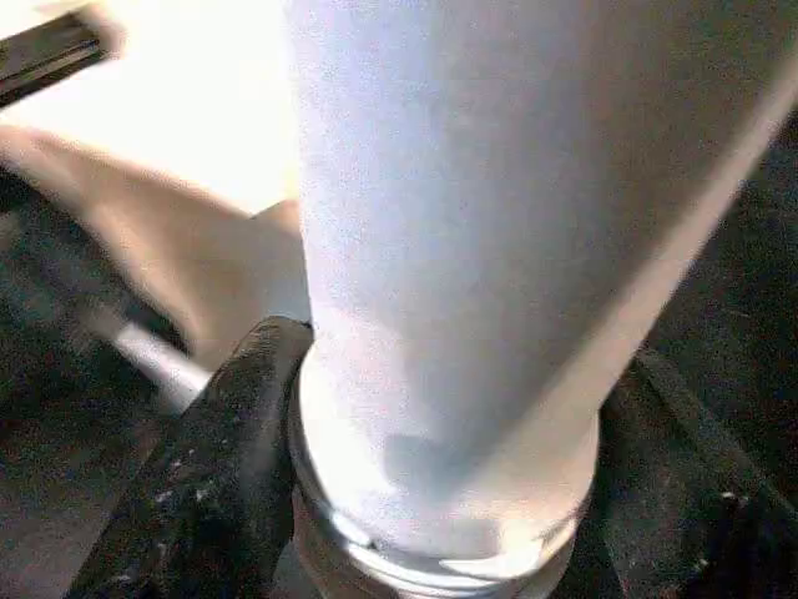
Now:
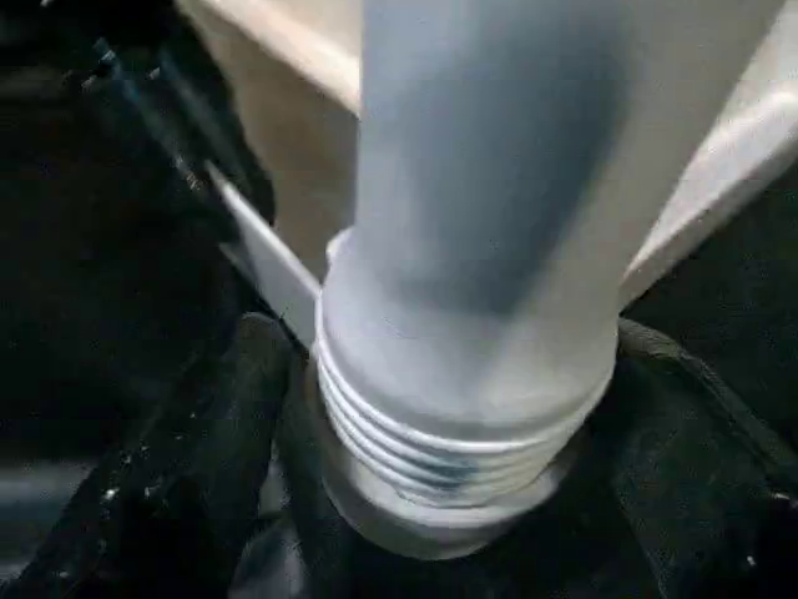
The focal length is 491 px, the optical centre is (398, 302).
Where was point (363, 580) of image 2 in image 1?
out of view
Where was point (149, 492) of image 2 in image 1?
on the gripper
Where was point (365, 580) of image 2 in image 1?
out of view
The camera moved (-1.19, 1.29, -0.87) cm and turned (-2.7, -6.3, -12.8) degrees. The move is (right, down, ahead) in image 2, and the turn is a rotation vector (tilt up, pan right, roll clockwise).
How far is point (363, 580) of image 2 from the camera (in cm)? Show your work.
In image 1: out of view, so can't triangulate
Estimated depth ≈ 11.4 cm
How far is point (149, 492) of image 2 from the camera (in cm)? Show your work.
In image 1: it moves with the camera, so can't triangulate
Estimated depth ≈ 5.5 cm
